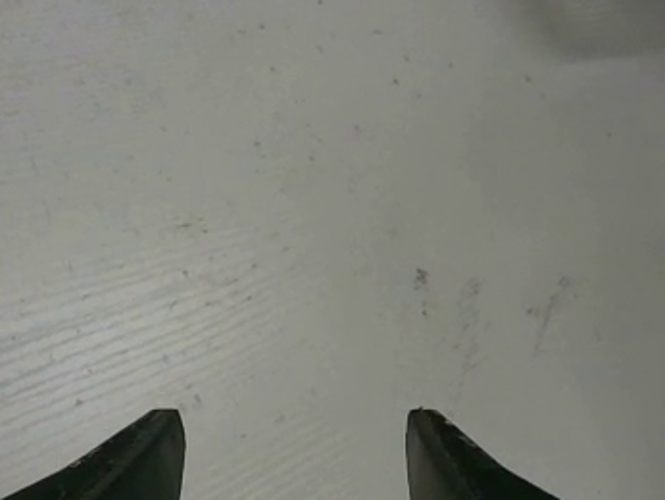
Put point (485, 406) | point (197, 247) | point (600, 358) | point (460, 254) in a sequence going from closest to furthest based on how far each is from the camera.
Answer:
1. point (197, 247)
2. point (485, 406)
3. point (460, 254)
4. point (600, 358)

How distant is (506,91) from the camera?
447mm

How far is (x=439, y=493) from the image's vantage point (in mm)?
110

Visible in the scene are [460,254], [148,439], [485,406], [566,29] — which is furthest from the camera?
[566,29]

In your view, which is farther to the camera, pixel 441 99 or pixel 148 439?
pixel 441 99

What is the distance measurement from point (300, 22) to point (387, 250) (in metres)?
0.12

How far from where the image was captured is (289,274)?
1.053 feet

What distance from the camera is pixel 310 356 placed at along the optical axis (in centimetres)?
31.1

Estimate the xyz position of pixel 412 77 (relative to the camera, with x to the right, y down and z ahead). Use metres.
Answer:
(0.042, -0.089, 0.410)

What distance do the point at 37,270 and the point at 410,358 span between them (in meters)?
0.16

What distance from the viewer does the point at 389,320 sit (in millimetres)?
339

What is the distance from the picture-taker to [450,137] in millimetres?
408

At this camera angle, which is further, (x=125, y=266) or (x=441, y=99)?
(x=441, y=99)

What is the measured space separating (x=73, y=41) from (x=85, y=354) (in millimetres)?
132

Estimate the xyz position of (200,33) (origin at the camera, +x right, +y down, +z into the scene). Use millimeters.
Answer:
(-59, -96, 348)

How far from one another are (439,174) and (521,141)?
7.3 cm

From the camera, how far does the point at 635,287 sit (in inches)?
17.38

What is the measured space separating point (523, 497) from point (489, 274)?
0.29 m

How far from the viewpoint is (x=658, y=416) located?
0.41 meters

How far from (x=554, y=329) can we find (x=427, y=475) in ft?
0.95

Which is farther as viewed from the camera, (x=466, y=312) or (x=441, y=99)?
(x=441, y=99)

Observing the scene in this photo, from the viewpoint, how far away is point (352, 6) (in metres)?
0.41

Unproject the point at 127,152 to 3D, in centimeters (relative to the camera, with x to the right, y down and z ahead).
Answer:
(-8.2, -3.8, 30.5)
